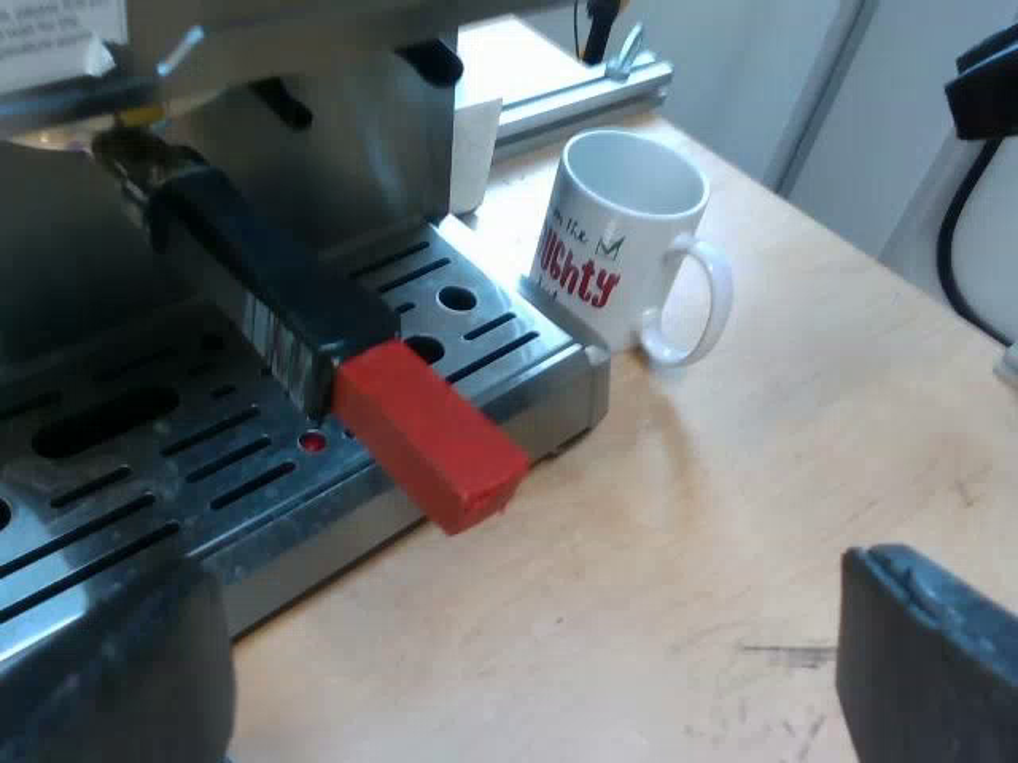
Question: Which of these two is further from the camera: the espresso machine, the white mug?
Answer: white mug

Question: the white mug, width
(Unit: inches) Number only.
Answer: 4.0

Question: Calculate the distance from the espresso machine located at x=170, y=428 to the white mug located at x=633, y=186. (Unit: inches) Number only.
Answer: 11.8

